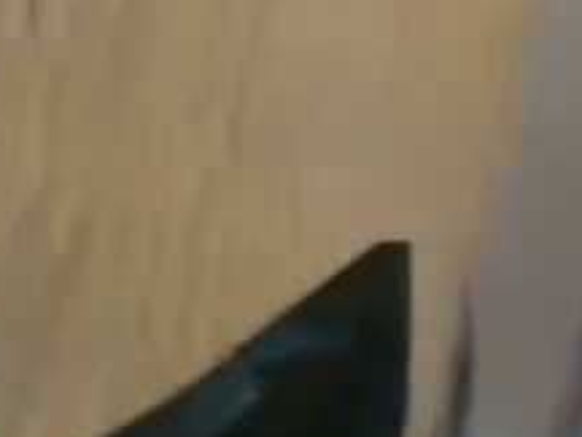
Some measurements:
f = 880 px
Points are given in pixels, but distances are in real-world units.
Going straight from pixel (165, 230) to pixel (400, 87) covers 6 cm.
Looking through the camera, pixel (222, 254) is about 19 cm away.
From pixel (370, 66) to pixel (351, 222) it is 3 cm.
